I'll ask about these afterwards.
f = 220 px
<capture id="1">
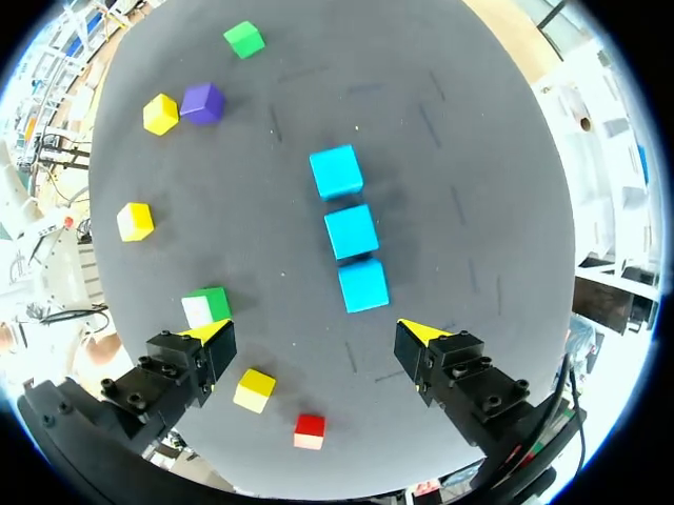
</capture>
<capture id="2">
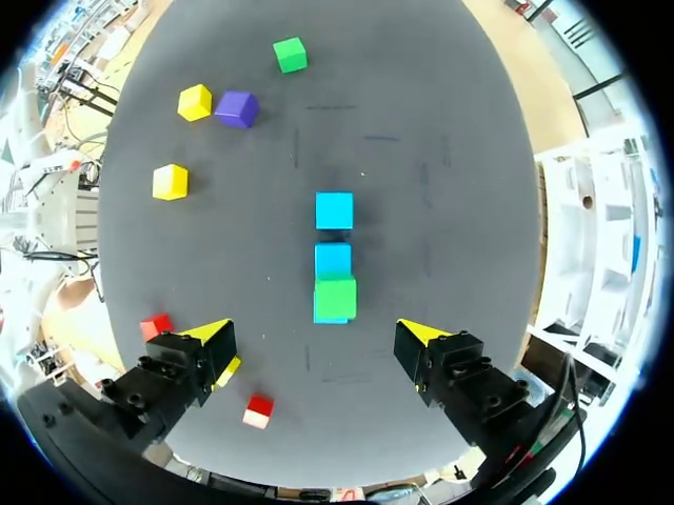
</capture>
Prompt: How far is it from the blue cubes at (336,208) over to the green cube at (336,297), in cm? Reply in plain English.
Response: Close to 7 centimetres.

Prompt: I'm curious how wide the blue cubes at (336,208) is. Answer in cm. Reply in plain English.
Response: About 3 centimetres across.

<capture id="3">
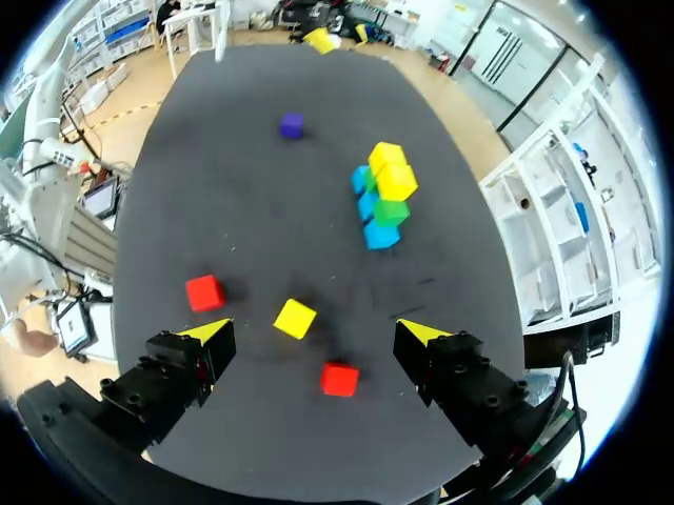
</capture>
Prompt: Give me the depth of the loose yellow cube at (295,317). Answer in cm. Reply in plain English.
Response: It's 21 centimetres away.

